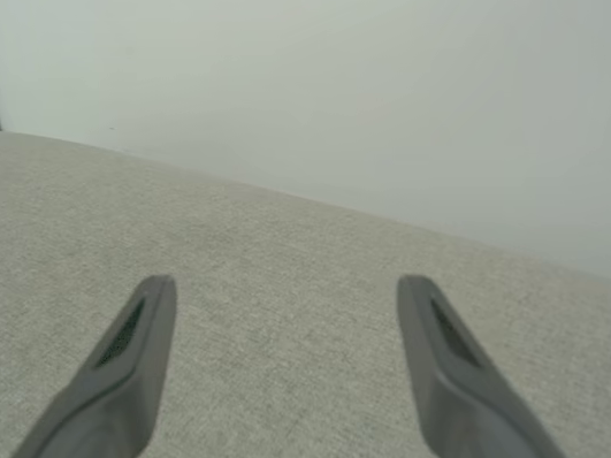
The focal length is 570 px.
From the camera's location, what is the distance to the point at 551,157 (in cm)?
49.7

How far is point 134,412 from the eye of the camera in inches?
3.17

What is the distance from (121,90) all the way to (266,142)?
0.24m

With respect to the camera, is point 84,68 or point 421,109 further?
point 84,68

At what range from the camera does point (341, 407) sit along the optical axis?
21.3cm

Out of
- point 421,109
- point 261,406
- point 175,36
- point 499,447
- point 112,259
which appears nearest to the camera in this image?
point 499,447

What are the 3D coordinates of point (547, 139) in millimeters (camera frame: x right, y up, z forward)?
(207, 77, 493)

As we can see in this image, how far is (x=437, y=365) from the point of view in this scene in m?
0.08

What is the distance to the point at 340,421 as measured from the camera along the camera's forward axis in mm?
207

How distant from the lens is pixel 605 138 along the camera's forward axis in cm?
47.0

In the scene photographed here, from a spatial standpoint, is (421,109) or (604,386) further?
(421,109)

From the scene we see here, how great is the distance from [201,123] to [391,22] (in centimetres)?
27.1

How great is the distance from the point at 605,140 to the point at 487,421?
46.4 cm

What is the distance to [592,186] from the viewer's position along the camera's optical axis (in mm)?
488

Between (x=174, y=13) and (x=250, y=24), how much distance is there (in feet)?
0.35

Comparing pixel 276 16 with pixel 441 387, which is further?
pixel 276 16

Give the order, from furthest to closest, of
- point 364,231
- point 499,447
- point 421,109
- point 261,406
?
point 421,109
point 364,231
point 261,406
point 499,447

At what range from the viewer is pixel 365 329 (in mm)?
259

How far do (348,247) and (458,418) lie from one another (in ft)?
0.86

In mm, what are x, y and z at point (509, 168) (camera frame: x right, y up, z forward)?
(184, 55, 519)

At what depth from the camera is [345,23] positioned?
0.55m

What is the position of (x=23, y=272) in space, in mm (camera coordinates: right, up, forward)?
(-153, -23, 294)

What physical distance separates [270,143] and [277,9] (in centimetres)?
14.2
